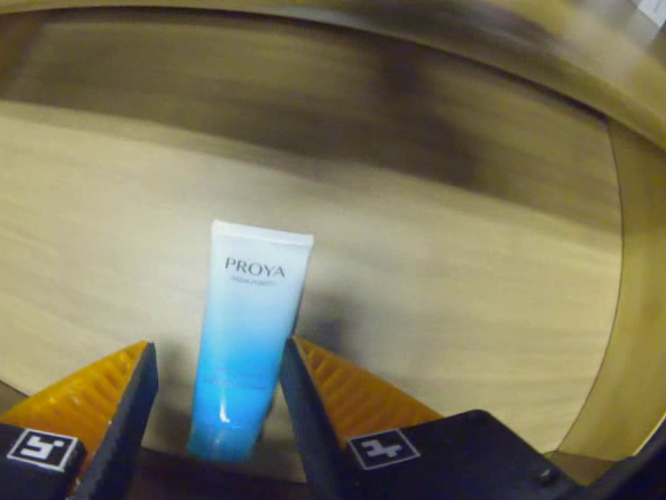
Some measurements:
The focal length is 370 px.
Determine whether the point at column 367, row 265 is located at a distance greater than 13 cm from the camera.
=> yes
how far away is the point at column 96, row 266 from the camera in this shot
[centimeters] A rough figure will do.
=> 16 cm
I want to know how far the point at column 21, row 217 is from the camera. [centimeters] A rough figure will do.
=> 15 cm
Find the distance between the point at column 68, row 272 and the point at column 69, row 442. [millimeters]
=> 132 mm
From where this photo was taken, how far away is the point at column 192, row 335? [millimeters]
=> 170 mm
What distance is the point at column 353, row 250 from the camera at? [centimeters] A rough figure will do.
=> 19 cm
